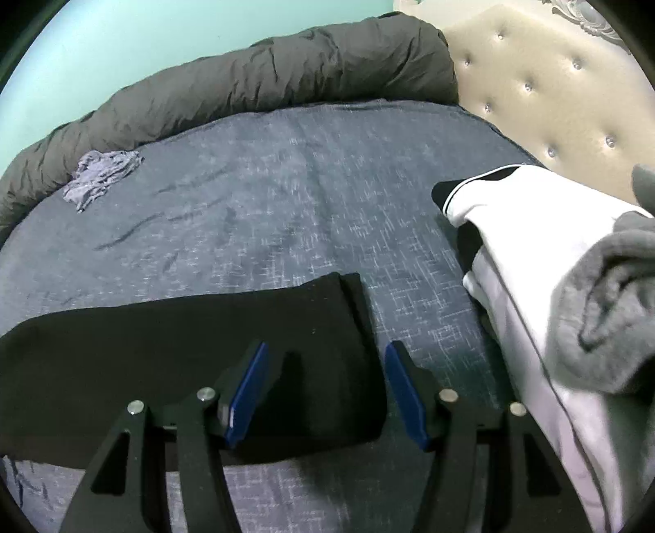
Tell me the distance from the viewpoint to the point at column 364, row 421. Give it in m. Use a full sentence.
The point at column 364, row 421 has a depth from the camera of 0.135 m.
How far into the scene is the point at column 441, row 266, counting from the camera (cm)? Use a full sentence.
Measured from the camera, the point at column 441, row 266 is 21.7 cm away.
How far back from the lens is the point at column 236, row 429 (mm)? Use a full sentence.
The distance between the lens and the point at column 236, row 429 is 66 mm.
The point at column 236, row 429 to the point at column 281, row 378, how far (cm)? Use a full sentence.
The segment joining the point at column 236, row 429 and the point at column 281, row 378 has a length of 8.1 cm.
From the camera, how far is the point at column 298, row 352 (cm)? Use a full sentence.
The distance from the camera to the point at column 298, row 352 is 15.6 cm.
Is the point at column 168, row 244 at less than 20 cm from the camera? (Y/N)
N.
